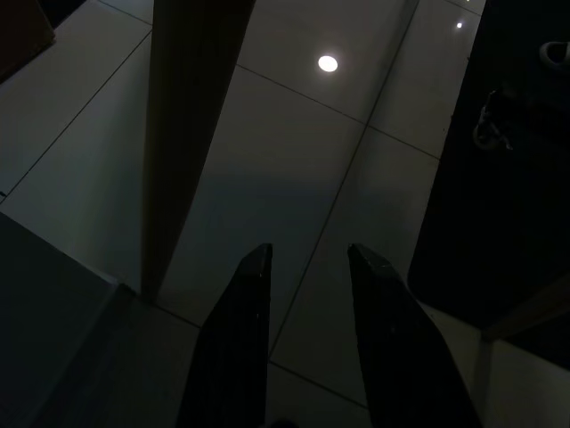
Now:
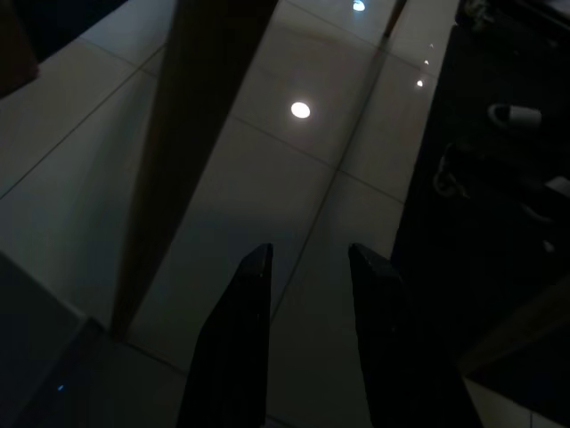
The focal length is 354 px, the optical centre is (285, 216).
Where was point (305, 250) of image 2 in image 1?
[334, 211]
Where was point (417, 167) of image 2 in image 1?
[454, 119]
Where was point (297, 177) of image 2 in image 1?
[324, 135]
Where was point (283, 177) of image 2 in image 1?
[309, 136]
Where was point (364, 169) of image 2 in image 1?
[396, 124]
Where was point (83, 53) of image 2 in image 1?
[96, 13]
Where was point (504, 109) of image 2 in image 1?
[559, 46]
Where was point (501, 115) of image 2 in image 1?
[555, 54]
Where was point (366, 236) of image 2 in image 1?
[398, 196]
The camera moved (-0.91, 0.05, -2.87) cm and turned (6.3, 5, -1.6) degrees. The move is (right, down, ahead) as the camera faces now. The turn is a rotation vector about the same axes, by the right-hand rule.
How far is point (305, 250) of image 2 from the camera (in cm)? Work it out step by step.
In image 1: (334, 211)
Lens distortion: small
With the camera's turn undone = (334, 211) rotated by (-6.3, -5, 1.6) degrees = (303, 251)
Parallax in x = 303 - 305 = -2 px, too small to triangulate
Estimated depth ≈ 80.0 cm
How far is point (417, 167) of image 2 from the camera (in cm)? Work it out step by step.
In image 1: (454, 119)
Lens distortion: small
With the camera's turn undone = (454, 119) rotated by (-6.3, -5, 1.6) degrees = (416, 167)
Parallax in x = 416 - 417 = -1 px, too small to triangulate
Estimated depth ≈ 99.5 cm
